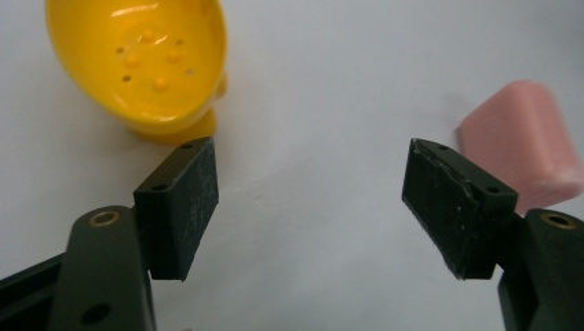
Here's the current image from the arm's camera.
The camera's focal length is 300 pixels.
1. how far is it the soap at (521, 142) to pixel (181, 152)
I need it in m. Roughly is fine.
0.18 m
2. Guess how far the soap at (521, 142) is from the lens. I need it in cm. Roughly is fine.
17 cm
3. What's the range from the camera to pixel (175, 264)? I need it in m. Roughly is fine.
0.08 m
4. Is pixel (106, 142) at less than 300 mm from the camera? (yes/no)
yes
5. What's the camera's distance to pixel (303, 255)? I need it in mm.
150 mm
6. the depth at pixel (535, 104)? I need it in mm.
168 mm
